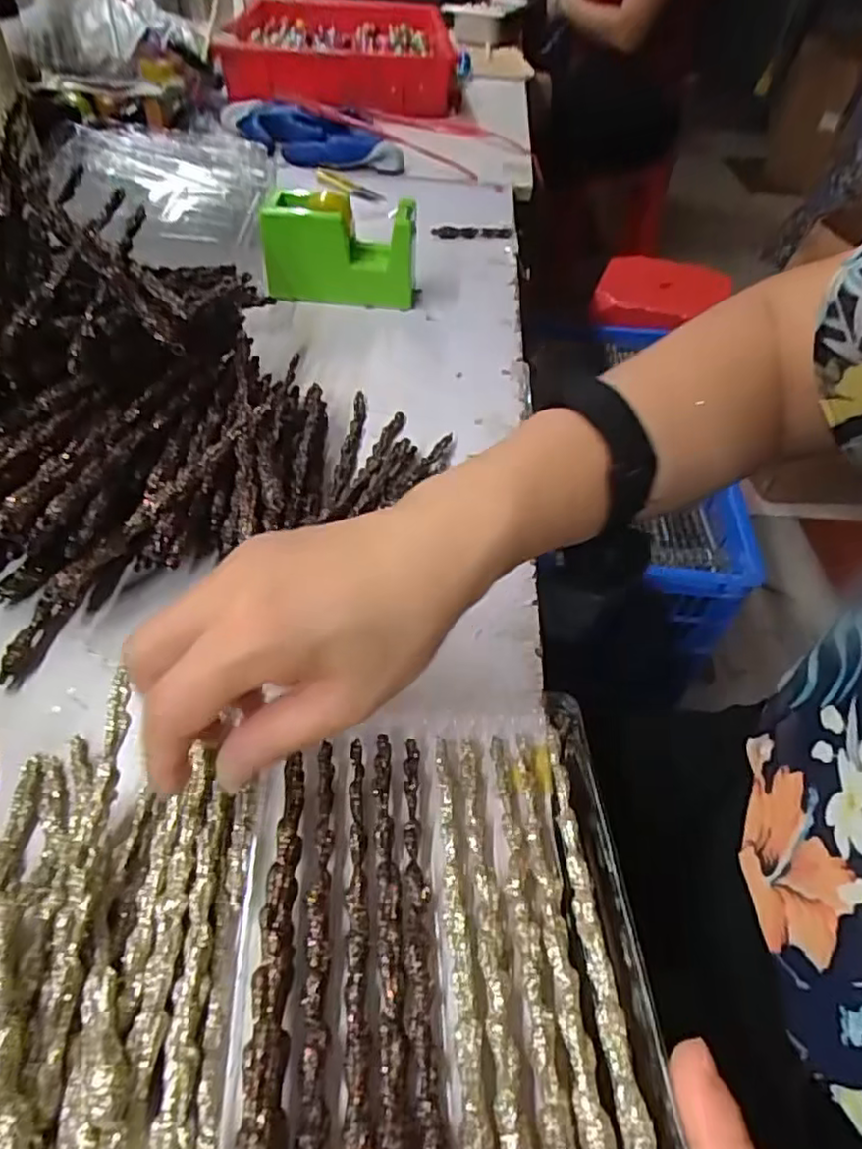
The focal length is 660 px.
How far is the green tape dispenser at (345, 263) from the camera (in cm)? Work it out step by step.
Endpoints: (261, 245), (415, 245)
Real size ~ 13.7 cm
Size in the image = 415 - 261 = 154 px
Depth = focal length * real size / size in the image = 660 * 13.7 / 154 = 58.7 cm
